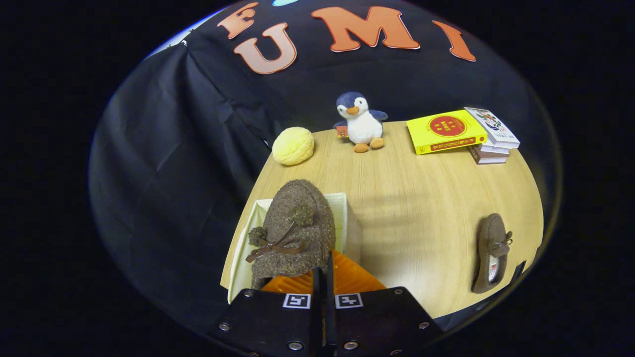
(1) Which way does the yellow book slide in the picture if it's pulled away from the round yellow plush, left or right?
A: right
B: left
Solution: A
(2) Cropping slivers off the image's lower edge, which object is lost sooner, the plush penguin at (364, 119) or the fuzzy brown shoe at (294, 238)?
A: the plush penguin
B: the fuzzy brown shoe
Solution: B
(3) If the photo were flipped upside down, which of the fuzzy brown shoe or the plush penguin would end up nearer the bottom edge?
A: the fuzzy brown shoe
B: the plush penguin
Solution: B
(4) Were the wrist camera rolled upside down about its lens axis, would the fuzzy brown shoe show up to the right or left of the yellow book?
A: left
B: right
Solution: B
